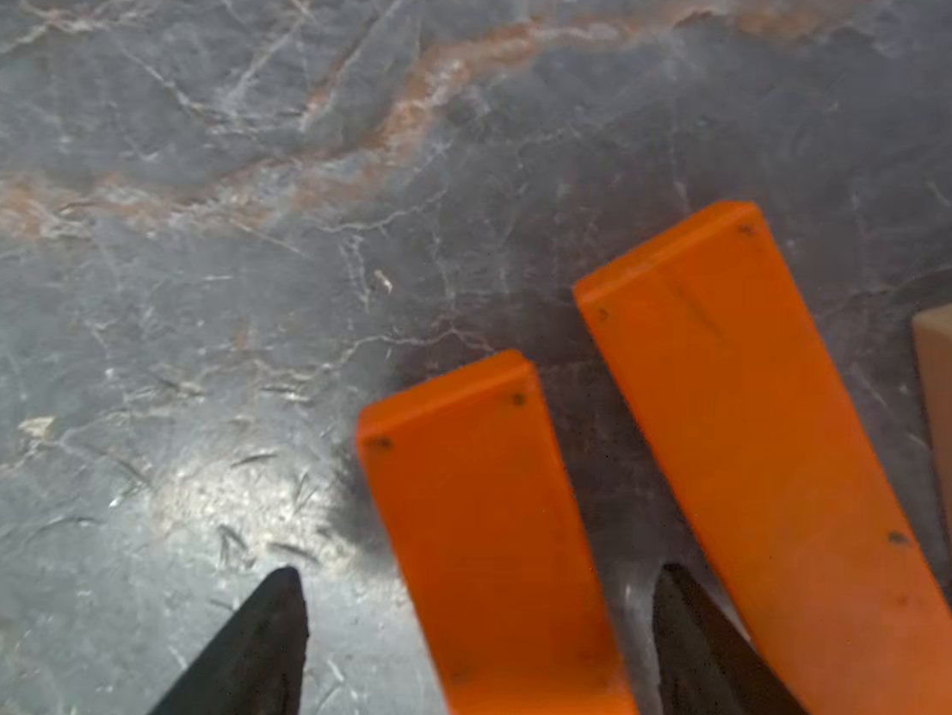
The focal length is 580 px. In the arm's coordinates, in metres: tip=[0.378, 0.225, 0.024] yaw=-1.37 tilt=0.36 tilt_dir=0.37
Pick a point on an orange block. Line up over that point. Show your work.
Orange block: at (697, 320)
Spot straight below the gripper: (483, 615)
Offset right in the image ~ 0.032 m
Offset up in the image ~ 0.047 m
Image right, in the arm's axes = (cos(yaw), sin(yaw)) = (cos(-1.37), sin(-1.37)) = (0.199, -0.980)
Image up, in the arm's axes = (-sin(yaw), cos(yaw)) = (0.980, 0.199)
Move = offset right * image right + offset up * image up = 0.032 * (0.199, -0.980) + 0.047 * (0.980, 0.199) = (0.052, -0.022) m
Target = tip + move = (0.378, 0.225) + (0.052, -0.022) = (0.430, 0.203) m
Length of the move = sqrt(0.052**2 + (-0.022)**2) = 0.056 m
Lined up already (within 0.02 m)? 0.056 >= 0.02, so no
